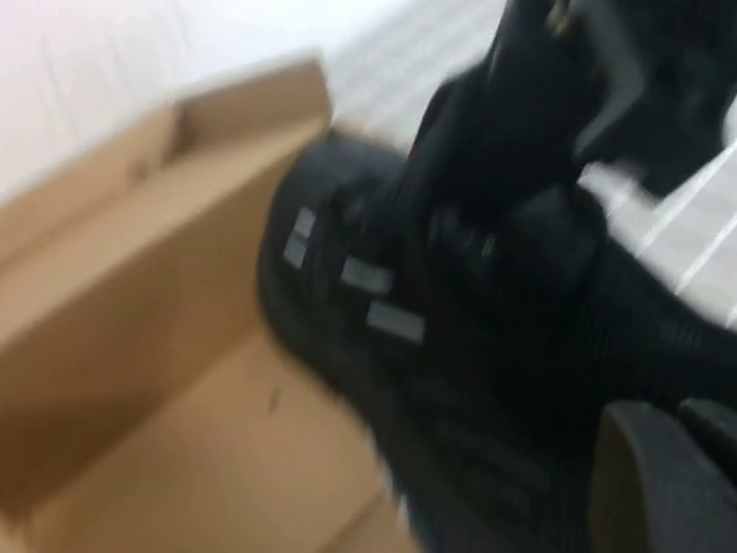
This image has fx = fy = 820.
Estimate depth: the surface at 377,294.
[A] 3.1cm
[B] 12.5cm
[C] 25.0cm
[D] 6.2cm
[C] 25.0cm
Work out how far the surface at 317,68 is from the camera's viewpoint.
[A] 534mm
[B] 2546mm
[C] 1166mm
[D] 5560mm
[A] 534mm
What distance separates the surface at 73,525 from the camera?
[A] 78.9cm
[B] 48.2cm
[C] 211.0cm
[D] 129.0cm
[B] 48.2cm
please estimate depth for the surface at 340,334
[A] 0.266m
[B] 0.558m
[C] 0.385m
[A] 0.266m
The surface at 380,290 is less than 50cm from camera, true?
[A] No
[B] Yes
[B] Yes
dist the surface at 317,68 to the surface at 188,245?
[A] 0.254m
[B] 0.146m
[B] 0.146m
